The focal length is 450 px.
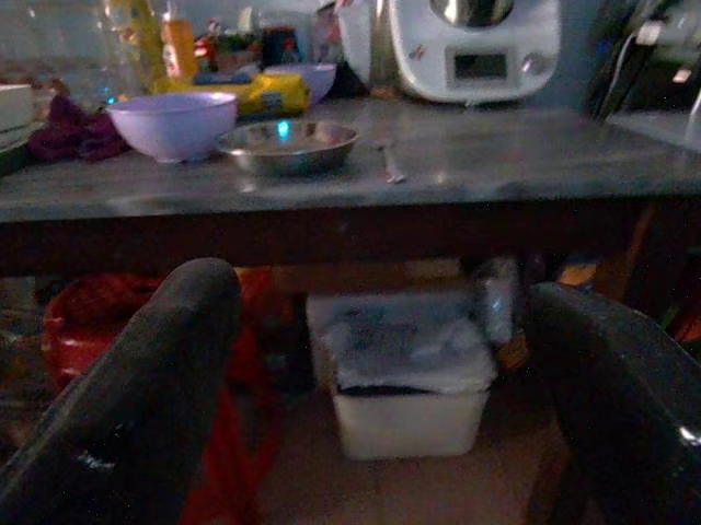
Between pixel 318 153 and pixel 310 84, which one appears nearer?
pixel 318 153

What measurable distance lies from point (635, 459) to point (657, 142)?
59.5 centimetres

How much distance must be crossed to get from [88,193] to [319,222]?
0.753 ft

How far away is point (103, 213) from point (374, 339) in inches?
22.98

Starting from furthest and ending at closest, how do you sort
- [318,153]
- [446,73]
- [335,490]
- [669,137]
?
[335,490]
[446,73]
[669,137]
[318,153]

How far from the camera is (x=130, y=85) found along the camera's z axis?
0.900 metres

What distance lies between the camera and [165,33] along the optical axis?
75.7 cm

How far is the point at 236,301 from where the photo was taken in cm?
10.1

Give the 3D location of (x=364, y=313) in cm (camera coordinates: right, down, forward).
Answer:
(2.1, 11.2, 96.0)

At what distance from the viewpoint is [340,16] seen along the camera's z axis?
0.865 metres

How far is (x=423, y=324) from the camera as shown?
0.920 m

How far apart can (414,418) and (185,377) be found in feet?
3.012

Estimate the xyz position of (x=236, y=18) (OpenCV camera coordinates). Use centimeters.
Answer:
(-23.9, -49.4, 89.1)

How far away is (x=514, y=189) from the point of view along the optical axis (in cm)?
42.2

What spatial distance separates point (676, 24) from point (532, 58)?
25.6cm

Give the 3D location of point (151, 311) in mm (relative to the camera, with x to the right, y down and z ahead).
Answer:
(-34, 8, 75)

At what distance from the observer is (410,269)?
95.7cm

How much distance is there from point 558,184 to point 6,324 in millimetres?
1008

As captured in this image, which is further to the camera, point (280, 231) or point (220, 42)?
point (220, 42)

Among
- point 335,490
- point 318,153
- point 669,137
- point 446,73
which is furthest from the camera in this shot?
point 335,490

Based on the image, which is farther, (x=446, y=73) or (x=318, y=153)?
(x=446, y=73)

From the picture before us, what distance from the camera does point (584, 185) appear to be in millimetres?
423

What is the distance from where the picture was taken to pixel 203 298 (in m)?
0.082
